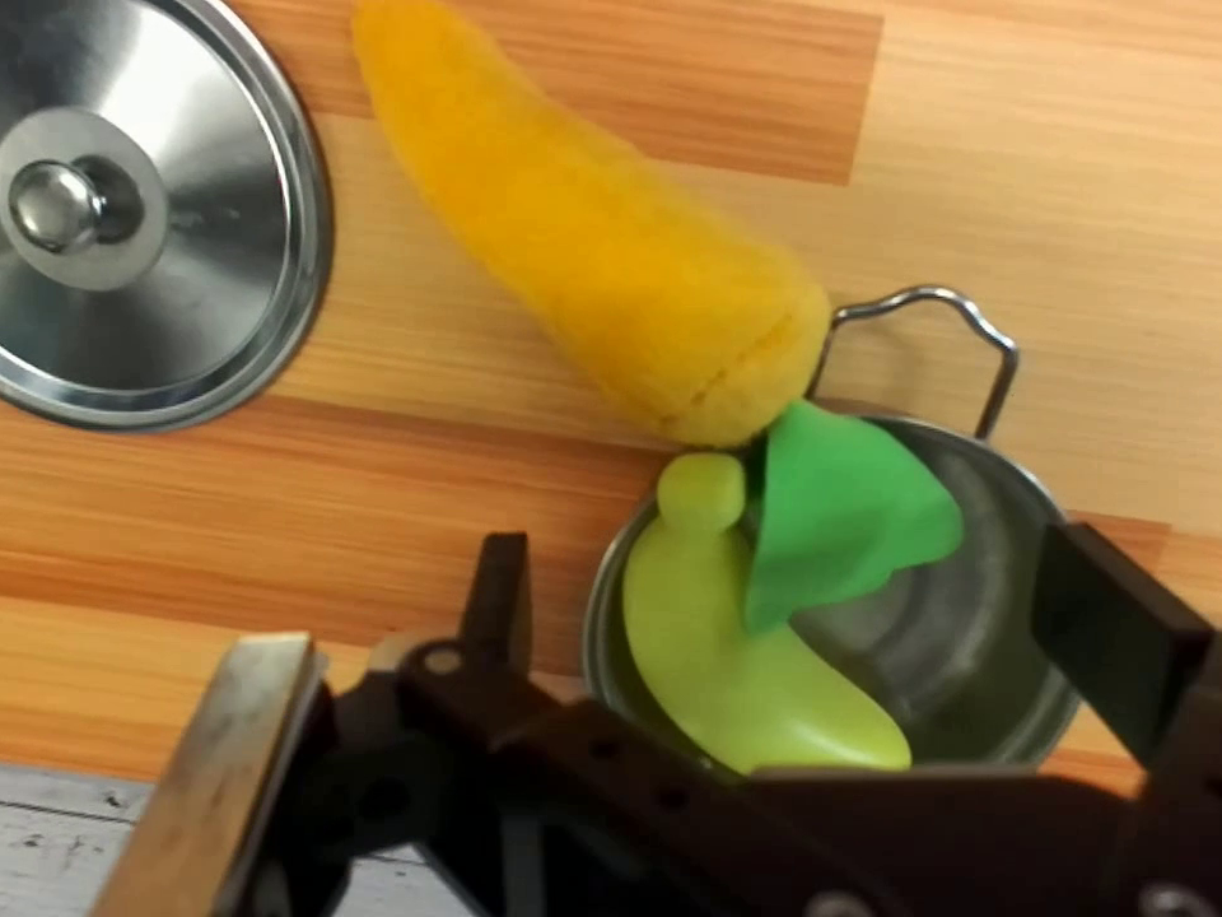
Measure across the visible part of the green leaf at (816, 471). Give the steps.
Actual span: about 4.1 cm
Edge pixels: (791, 404), (862, 595)
Apparent span = sqrt((862 - 791)^2 + (595 - 404)^2) = 204 px
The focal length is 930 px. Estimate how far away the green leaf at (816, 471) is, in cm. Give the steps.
Depth = focal length * actual span / apparent span = 930 * 4.1 / 204 = 18.7 cm
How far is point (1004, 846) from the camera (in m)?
0.086
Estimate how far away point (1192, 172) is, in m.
0.182
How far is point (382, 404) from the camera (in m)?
0.210
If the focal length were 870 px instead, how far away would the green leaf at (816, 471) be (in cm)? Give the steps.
Depth = focal length * actual span / apparent span = 870 * 4.1 / 204 = 17.5 cm
